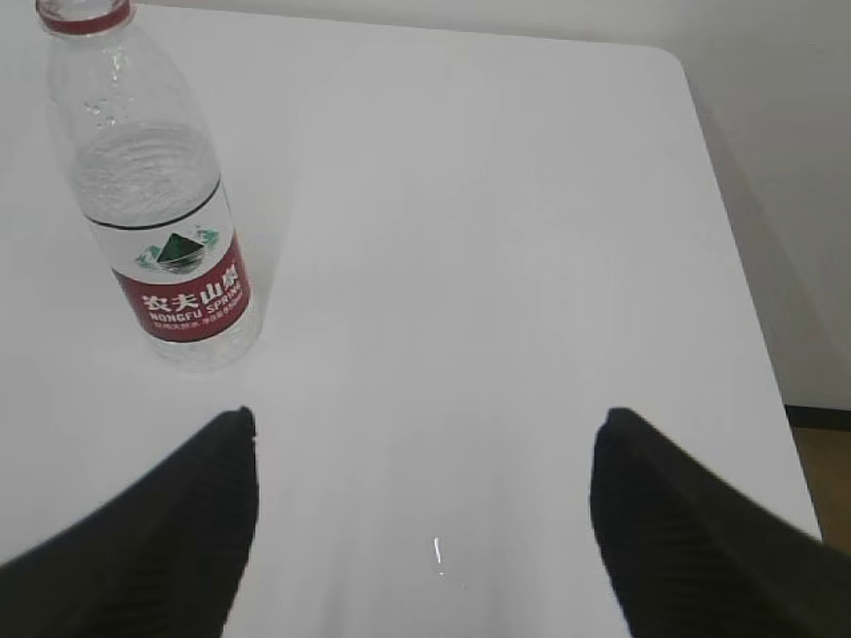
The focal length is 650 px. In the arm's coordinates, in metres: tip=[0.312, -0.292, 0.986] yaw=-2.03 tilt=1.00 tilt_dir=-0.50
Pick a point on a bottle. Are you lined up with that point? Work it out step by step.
Bottle: at (156, 200)
Going straight down, the gripper lands at: (387, 607)
Gap right in the picture ≈ -0.104 m
Gap up in the picture ≈ 0.145 m
Picture right, in the arm's axes = (cos(yaw), sin(yaw)) = (cos(-2.03), sin(-2.03)) = (-0.443, -0.896)
Picture up, in the arm's axes = (-sin(yaw), cos(yaw)) = (0.896, -0.443)
Move = gap right × picture right + gap up × picture up = -0.104 × (-0.443, -0.896) + 0.145 × (0.896, -0.443) = (0.176, 0.029) m
Goal = tip + move = (0.312, -0.292) + (0.176, 0.029) = (0.488, -0.263) m
Distance to move = √(0.176² + 0.029²) = 0.178 m
Lined up (within 0.02 m)? 0.178 ≥ 0.02, so no
